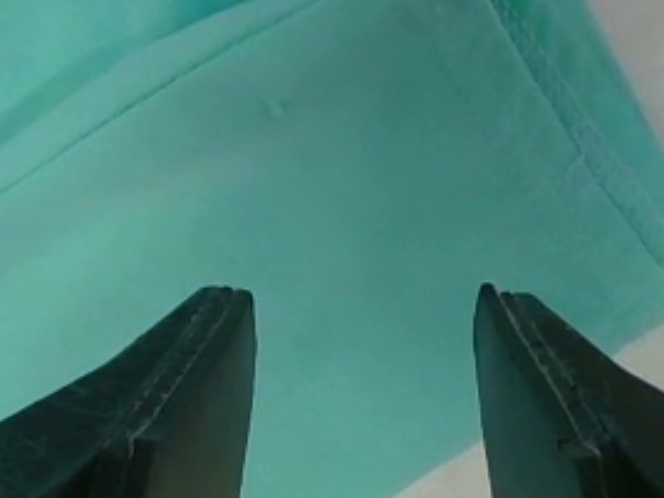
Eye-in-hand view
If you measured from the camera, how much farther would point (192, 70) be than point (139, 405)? 0.116m
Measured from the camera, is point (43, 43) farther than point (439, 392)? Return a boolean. False
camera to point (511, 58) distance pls 0.219m
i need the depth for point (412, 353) 0.236m
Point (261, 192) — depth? 0.222m
